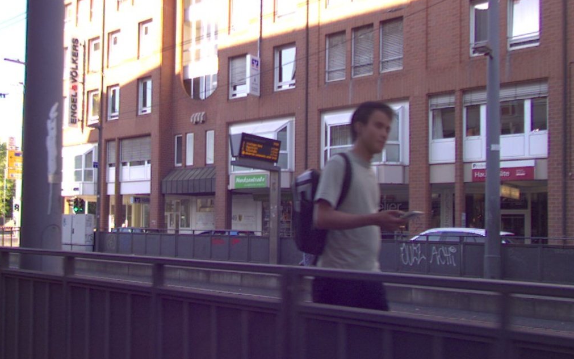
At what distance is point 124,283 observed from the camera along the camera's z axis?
1319cm

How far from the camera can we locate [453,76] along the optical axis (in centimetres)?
2222

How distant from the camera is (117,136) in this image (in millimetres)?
32948

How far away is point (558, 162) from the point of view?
2015 cm

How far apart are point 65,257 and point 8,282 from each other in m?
4.94

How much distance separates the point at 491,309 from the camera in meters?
9.98

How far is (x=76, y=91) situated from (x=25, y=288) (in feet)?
83.2

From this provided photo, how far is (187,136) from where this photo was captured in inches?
1230

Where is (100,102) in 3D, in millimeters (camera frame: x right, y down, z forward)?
(-11582, -4657, 33955)

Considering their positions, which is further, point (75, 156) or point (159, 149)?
point (75, 156)

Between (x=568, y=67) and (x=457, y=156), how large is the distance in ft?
14.4

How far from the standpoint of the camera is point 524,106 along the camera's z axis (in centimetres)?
2529

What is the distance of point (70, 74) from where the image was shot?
11.9 feet

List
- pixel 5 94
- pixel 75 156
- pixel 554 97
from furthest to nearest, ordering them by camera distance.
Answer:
pixel 75 156, pixel 554 97, pixel 5 94

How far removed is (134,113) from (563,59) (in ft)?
70.2

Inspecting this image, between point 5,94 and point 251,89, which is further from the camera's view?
point 251,89

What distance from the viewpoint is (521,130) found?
26001 mm

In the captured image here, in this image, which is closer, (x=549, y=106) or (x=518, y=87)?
(x=518, y=87)

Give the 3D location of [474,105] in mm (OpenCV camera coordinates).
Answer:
(6680, -2609, 21958)

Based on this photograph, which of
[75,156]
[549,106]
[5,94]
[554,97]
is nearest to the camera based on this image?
[5,94]

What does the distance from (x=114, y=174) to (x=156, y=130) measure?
4539mm

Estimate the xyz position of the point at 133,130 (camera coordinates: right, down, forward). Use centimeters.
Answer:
(-894, -278, 3210)

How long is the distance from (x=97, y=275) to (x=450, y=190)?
51.8ft
